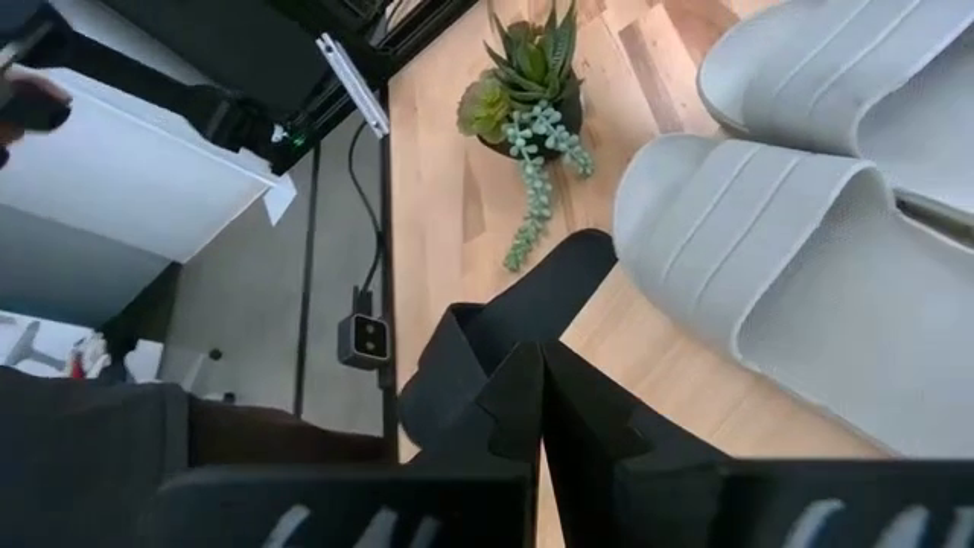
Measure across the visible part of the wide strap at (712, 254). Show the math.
True size: about 9.1 cm
Edge pixels: (671, 316), (783, 150)
Size in the image = sqrt((783 - 671)^2 + (316 - 150)^2) = 200 px
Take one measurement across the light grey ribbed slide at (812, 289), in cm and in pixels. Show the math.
True size: about 9.7 cm
Edge pixels: (764, 375), (879, 173)
Size in the image = sqrt((879 - 764)^2 + (375 - 173)^2) = 232 px
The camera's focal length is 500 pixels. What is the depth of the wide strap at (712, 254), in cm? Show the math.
Distance from the camera = focal length * true size / size in the image = 500 * 9.1 / 200 = 22.8 cm
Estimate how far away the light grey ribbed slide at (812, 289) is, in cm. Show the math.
Distance from the camera = focal length * true size / size in the image = 500 * 9.7 / 232 = 20.9 cm
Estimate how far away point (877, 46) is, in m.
0.21
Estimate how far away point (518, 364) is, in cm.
9.1
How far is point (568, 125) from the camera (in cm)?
41.7
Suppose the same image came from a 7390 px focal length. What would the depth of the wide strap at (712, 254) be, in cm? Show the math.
Distance from the camera = focal length * true size / size in the image = 7390 * 9.1 / 200 = 336.2 cm
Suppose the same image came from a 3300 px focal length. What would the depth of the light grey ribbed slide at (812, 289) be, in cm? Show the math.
Distance from the camera = focal length * true size / size in the image = 3300 * 9.7 / 232 = 138.0 cm
